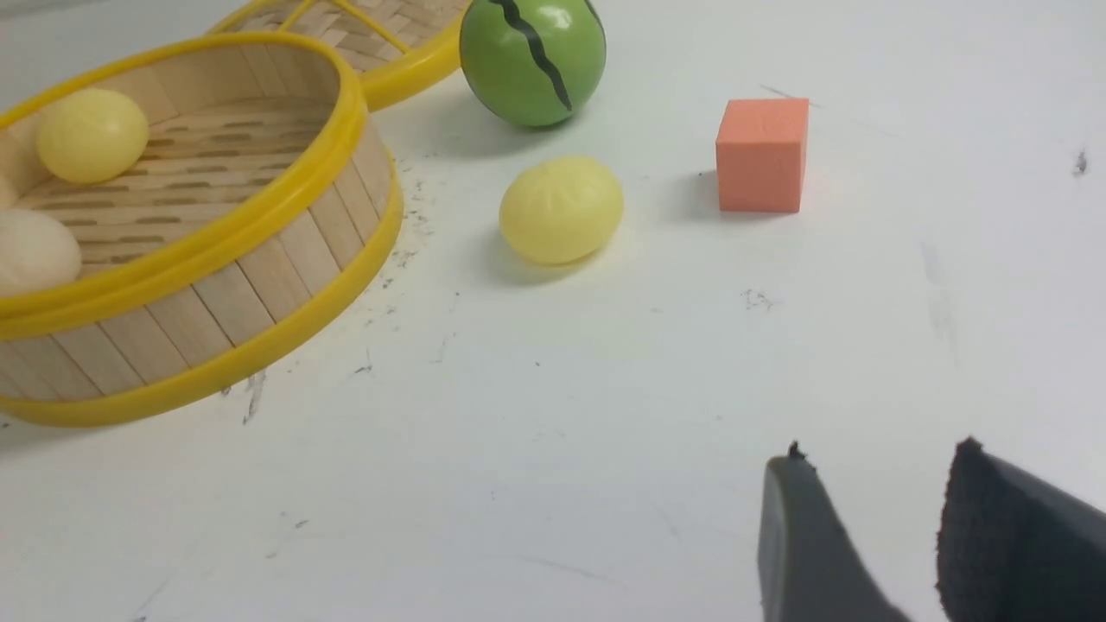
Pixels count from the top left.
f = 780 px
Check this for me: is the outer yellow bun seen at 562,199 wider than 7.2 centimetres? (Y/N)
N
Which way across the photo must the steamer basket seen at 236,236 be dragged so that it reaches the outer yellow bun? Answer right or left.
right
